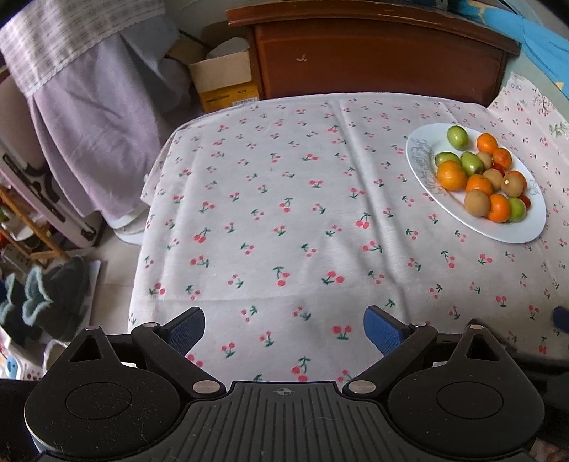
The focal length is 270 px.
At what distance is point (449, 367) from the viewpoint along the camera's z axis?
61 mm

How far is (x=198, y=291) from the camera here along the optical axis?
21.7cm

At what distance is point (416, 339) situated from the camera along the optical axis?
8.2 centimetres

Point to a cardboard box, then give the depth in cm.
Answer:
[220, 76], 44.7 cm

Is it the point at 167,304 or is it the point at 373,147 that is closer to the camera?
the point at 167,304

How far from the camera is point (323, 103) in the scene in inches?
14.36

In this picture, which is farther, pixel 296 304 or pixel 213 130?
pixel 213 130

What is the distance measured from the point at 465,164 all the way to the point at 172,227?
1.106 ft

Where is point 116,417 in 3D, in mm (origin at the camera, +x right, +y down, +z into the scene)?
(-39, 39, 42)

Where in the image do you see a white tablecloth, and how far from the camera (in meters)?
(267,213), 0.259 meters

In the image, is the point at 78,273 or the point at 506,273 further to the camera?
the point at 78,273

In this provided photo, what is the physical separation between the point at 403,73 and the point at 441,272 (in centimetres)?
33.6

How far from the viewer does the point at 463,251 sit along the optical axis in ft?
0.70

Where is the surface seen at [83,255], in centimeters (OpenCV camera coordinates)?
(-66.1, 3.2, 68.5)

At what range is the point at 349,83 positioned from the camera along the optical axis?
1.186ft

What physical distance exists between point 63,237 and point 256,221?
75.5cm

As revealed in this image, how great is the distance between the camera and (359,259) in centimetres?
22.0

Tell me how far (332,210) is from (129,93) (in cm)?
43.7

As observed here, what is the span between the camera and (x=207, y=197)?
0.909 ft
